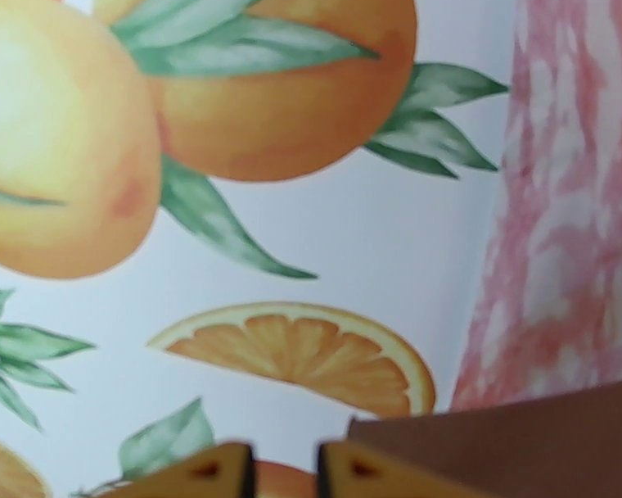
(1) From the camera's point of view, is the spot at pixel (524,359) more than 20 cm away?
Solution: yes
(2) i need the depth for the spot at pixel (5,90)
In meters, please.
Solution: 0.430 m
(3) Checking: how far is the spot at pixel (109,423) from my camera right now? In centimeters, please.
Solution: 69.5 cm
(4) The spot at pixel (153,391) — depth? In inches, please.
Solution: 25.8 in
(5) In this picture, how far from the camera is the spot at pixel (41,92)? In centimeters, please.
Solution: 43.5 cm
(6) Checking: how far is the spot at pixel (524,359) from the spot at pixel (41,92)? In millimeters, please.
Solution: 478 mm
